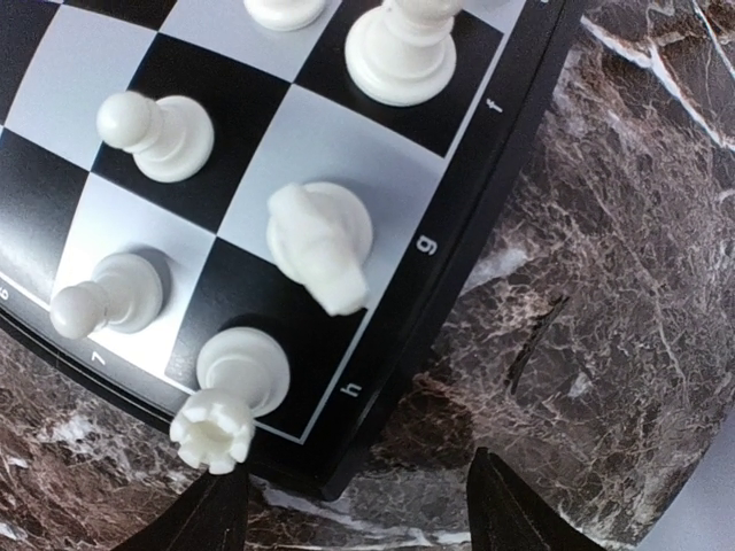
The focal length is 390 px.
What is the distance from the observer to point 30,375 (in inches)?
3.44

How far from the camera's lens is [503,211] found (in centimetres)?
9.0

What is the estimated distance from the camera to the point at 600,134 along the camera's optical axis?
88 mm

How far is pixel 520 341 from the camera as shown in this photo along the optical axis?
0.095 metres

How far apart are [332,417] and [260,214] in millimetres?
44

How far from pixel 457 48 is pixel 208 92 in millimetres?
49

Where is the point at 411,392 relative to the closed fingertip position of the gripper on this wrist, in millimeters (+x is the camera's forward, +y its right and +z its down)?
(2, 13, -23)

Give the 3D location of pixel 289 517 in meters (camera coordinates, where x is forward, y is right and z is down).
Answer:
(0.099, -0.019, 0.070)

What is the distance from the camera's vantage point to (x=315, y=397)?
7.8 cm

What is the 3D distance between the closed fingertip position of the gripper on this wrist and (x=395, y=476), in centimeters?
1.2

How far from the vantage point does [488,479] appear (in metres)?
0.078

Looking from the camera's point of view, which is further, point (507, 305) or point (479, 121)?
point (507, 305)

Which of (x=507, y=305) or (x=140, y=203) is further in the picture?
(x=507, y=305)

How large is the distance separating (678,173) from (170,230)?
14.0 centimetres

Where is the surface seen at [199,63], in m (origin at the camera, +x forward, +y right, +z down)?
(0.064, -0.030, -0.041)

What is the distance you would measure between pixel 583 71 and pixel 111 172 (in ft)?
0.387

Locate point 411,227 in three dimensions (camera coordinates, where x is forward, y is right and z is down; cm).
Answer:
(7.3, 1.0, -0.9)

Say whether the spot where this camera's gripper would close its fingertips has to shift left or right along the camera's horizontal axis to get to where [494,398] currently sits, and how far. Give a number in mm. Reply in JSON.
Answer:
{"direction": "right", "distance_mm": 36}

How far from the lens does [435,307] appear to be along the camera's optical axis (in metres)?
0.078

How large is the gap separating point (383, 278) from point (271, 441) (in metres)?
0.043

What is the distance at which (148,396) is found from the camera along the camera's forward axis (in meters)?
0.075

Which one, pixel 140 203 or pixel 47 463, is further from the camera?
pixel 47 463

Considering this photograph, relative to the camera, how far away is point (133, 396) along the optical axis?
0.075 metres

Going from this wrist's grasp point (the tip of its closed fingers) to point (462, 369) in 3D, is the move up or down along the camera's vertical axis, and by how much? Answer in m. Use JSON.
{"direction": "up", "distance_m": 0.029}
